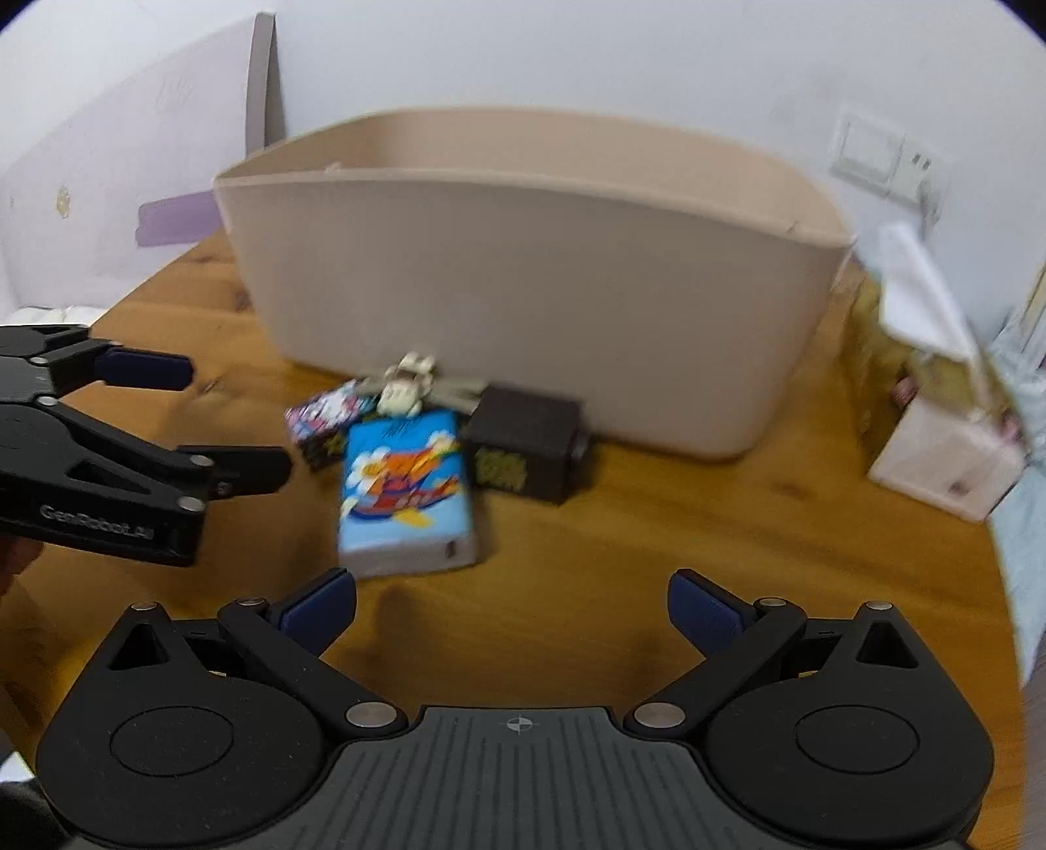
To grasp the tissue box near x=404, y=497, the gripper must open about 4.7 centimetres.
To grasp the dark cube, the gripper must open about 4.8 centimetres.
Given the tissue box near x=404, y=497 and the beige tub, the farther one from the lens is the tissue box.
The segment joining the tissue box near x=404, y=497 and the beige tub near x=648, y=272 has a length of 11.4 centimetres.
